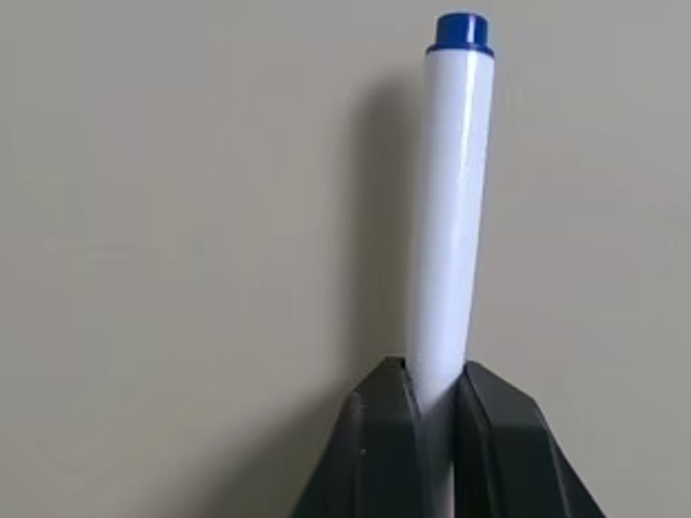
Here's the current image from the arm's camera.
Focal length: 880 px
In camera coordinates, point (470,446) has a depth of 10.2 centimetres.
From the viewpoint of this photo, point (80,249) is 13.2 centimetres away.
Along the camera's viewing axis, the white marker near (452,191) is 11.3 centimetres out.
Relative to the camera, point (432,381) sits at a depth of 11.3 centimetres.
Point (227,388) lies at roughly 13.0 centimetres from the camera.
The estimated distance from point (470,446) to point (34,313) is 6.9 centimetres.
